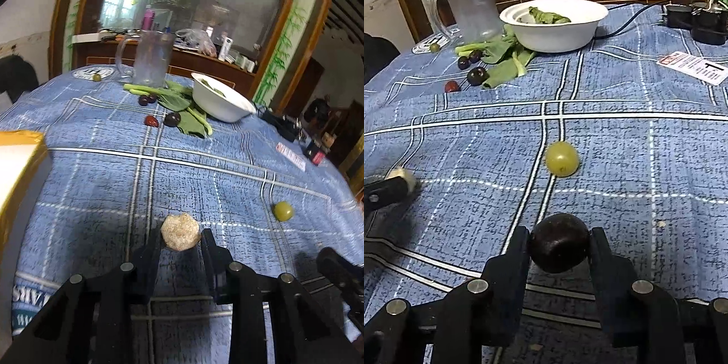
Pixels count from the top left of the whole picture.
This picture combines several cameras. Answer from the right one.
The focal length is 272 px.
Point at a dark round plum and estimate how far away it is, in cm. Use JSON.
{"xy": [559, 241], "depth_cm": 10.8}
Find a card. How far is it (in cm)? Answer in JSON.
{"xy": [695, 67], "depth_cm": 27.5}
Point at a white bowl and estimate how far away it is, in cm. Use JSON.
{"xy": [556, 24], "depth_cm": 29.6}
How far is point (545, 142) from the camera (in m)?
0.22
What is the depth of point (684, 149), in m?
0.19
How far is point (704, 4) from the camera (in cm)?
30.1
